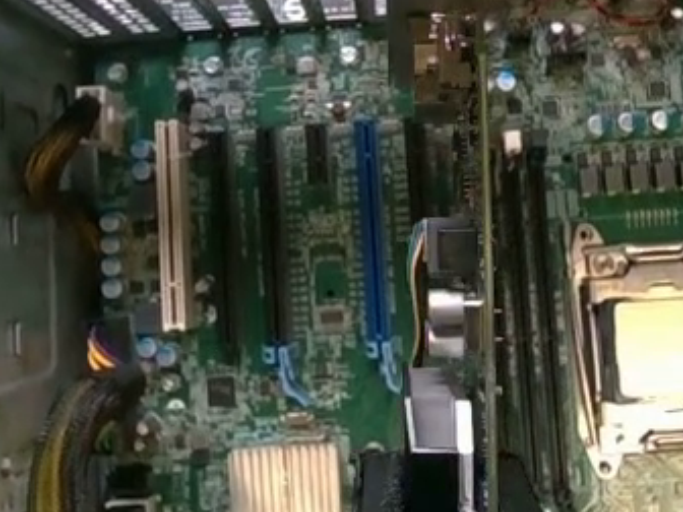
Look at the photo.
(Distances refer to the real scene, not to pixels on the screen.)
dist the spot at x=401, y=279 to the spot at x=346, y=267?
2.4 cm
What distance is the spot at x=210, y=380 from the camera at?
A: 8.9 cm
B: 33.9 cm
C: 17.4 cm
B
The spot at x=210, y=380 to the spot at x=5, y=409, how far?
A: 5.6 cm
B: 8.4 cm
B
how far away is the spot at x=5, y=409 from the camera in this shot
A: 28.0 cm
B: 14.2 cm
C: 10.1 cm
D: 19.9 cm
A
Which is at a greater distance from the camera, the spot at x=438, y=435 or the spot at x=238, y=153?
A: the spot at x=438, y=435
B: the spot at x=238, y=153
B
Need depth of the spot at x=401, y=279 from the camera.
A: 68.4 cm
B: 16.1 cm
C: 33.2 cm
C
What is the depth value of the spot at x=346, y=267?
A: 18.1 cm
B: 33.7 cm
B
Any idea how far the spot at x=438, y=435 is from the spot at x=238, y=153?
A: 23.5 cm
B: 44.9 cm
A
